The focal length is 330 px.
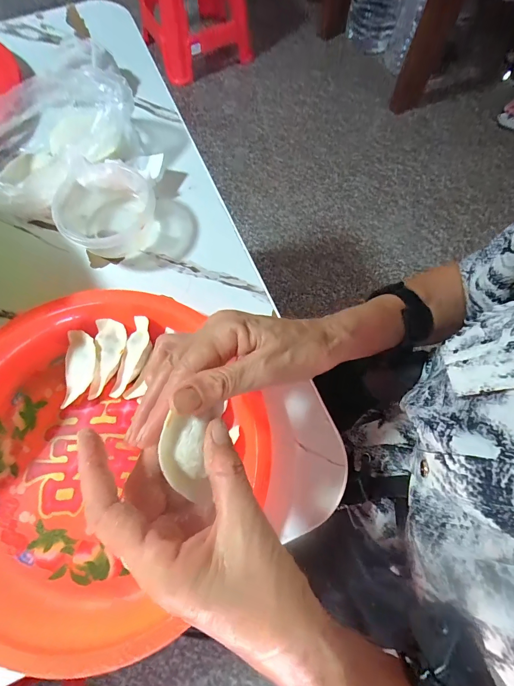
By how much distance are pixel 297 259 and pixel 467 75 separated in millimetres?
960

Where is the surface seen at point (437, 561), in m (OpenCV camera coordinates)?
(0.115, 0.139, 0.212)

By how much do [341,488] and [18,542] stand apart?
28.3 centimetres

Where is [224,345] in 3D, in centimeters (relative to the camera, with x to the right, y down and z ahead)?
(-2.0, 0.2, 20.9)

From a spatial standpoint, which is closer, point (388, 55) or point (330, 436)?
point (330, 436)

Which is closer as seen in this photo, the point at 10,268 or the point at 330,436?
the point at 330,436

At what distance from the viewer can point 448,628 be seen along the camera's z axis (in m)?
0.198

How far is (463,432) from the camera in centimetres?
20.7

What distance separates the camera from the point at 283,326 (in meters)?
0.219

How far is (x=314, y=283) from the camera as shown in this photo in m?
1.106

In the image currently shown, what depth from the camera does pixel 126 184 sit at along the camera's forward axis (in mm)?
378

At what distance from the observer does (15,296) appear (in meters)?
0.359

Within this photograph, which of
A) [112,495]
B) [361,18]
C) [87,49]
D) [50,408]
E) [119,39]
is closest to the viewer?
[112,495]

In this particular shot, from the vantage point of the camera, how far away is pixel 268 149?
1.215m

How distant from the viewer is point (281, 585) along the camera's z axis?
15.7cm

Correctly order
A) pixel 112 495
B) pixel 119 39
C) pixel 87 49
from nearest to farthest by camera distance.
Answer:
pixel 112 495
pixel 87 49
pixel 119 39

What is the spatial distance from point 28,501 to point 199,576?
0.739 ft

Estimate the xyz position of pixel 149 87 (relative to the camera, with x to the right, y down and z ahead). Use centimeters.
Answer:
(-15.6, -37.1, 48.4)

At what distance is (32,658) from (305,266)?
105.0cm

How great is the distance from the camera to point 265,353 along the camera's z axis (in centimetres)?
20.6

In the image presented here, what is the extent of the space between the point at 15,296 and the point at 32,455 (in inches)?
6.76

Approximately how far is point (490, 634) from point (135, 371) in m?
0.300

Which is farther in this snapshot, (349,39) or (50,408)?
(349,39)
